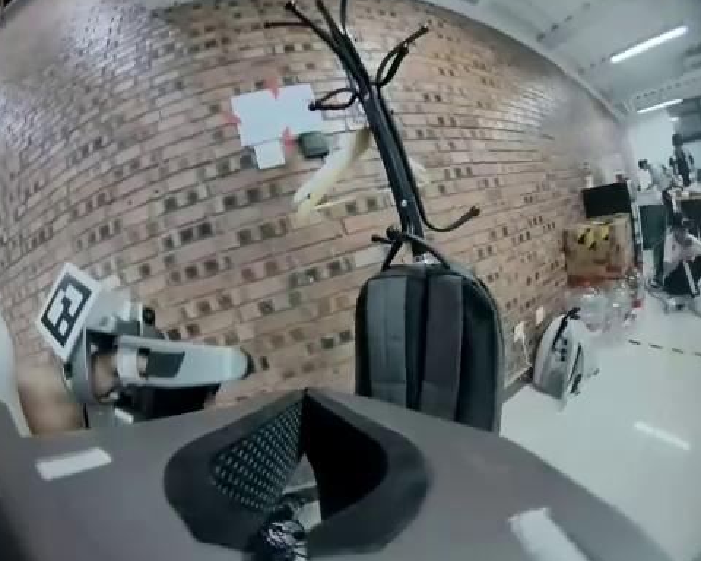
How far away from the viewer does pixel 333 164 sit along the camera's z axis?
0.44 m

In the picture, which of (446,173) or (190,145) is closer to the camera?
(190,145)

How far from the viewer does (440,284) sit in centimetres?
37.4

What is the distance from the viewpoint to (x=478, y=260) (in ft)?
3.11

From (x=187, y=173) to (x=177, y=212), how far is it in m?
0.14

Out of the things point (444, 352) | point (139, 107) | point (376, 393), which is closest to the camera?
point (444, 352)

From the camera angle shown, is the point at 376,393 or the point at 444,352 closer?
the point at 444,352

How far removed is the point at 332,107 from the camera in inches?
16.97

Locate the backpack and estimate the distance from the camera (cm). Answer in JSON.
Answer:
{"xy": [427, 336], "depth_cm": 36.8}

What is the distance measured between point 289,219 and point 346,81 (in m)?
0.63

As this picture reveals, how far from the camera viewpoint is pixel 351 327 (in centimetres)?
77.6

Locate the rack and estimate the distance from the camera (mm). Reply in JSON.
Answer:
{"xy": [376, 117], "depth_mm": 414}

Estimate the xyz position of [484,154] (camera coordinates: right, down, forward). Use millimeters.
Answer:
(665, -601, 940)

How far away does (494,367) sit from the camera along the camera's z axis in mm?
344

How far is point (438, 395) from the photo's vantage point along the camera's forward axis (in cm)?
34.2

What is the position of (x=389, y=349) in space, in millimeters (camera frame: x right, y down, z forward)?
(71, 123, 389)

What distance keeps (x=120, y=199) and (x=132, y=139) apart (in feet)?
0.77

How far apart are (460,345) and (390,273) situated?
0.568ft

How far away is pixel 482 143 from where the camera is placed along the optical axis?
936 millimetres
